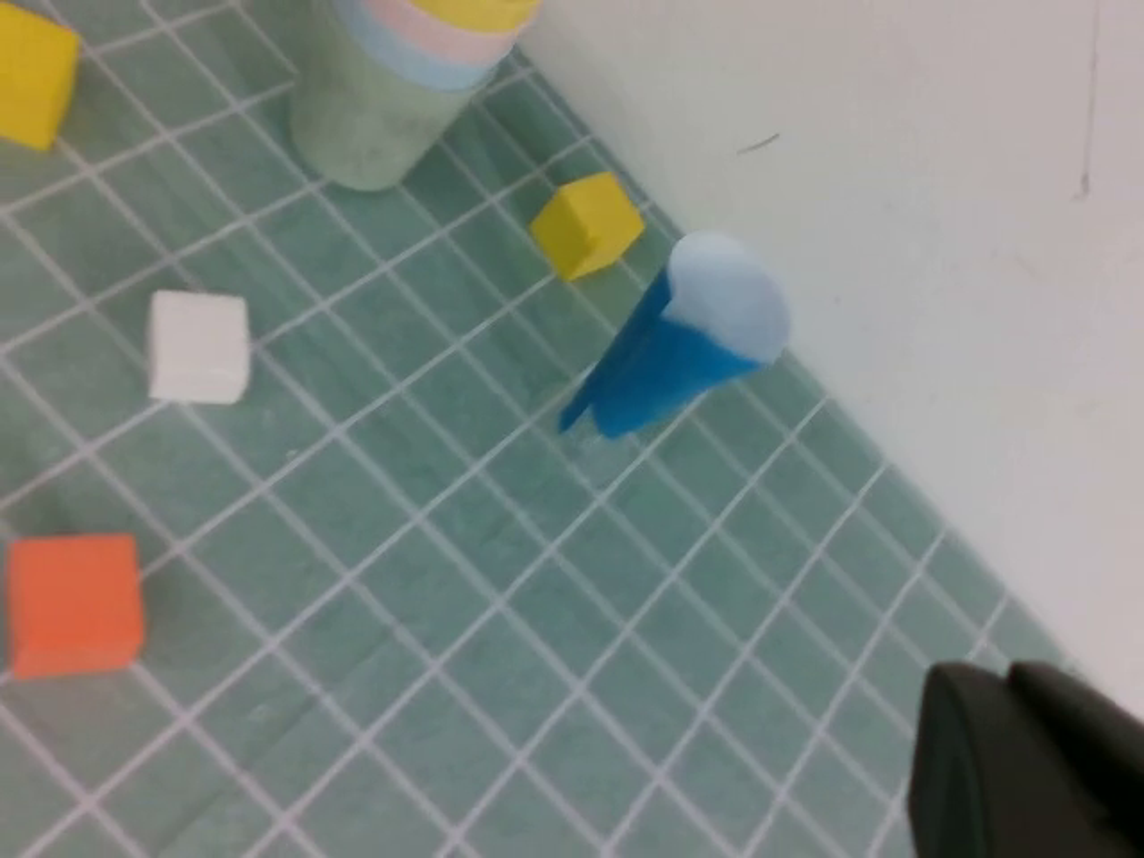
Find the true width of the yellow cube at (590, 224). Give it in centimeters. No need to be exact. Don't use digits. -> Five centimetres.
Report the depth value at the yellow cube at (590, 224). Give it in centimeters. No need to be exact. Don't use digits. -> Fifty-four centimetres.
